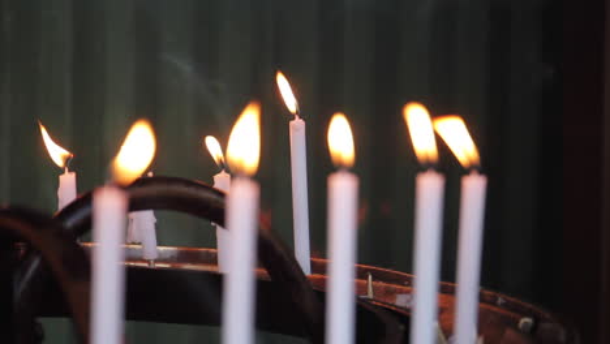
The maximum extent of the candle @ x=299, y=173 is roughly 14.6 centimetres.
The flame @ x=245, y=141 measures 1.6 centimetres across.
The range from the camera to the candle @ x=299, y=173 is 79.0 centimetres.
